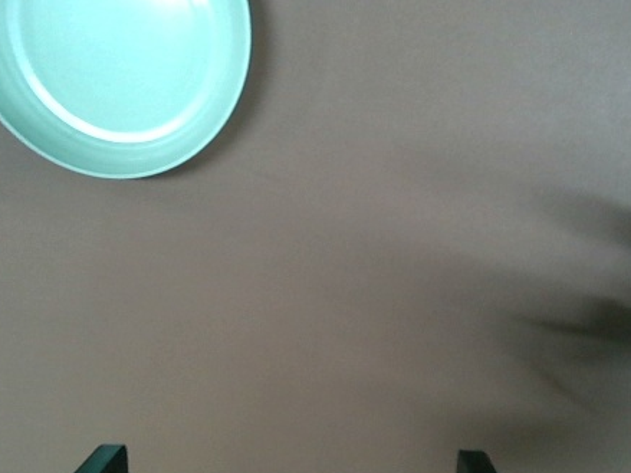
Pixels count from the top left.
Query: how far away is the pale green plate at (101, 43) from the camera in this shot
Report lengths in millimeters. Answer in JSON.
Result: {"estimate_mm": 397}
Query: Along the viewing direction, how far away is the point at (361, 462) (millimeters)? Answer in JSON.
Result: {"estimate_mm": 498}
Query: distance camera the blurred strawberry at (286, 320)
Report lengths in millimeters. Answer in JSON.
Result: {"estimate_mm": null}
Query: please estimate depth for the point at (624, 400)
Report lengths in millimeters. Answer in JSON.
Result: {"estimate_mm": 466}
